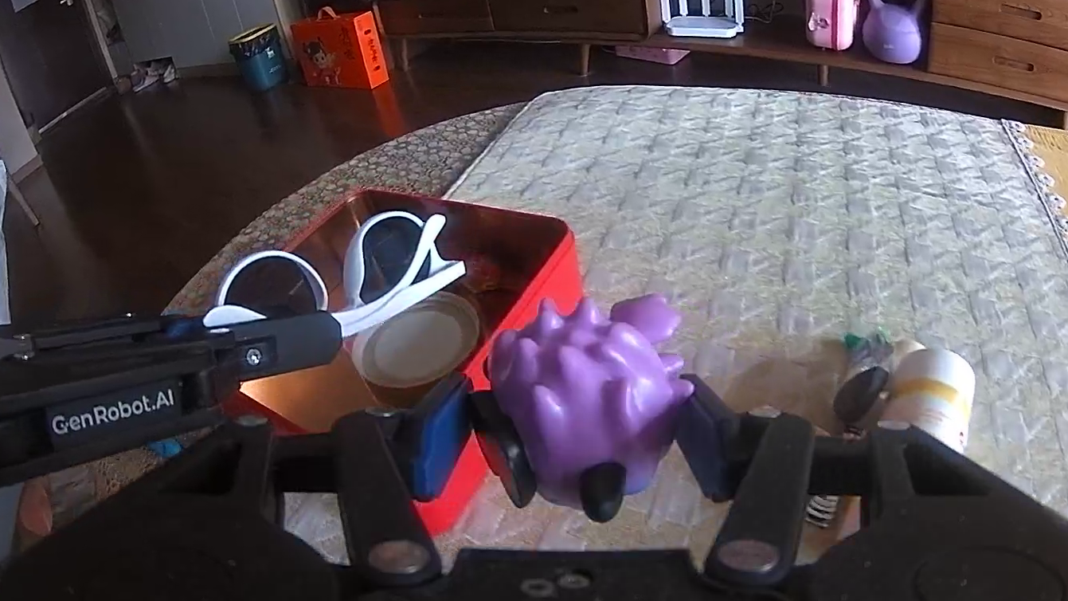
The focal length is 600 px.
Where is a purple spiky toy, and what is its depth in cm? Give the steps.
Location: (585, 388)
Edges: (512, 421), (692, 387)
Size in the image = sqrt((692 - 512)^2 + (421 - 387)^2) = 183 px
Physical size ≈ 3.8 cm
Distance from the camera = focal length * physical size / size in the image = 600 * 3.8 / 183 = 12.5 cm
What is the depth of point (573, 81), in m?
1.936
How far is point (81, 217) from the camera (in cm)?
192.7
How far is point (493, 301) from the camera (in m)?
0.379
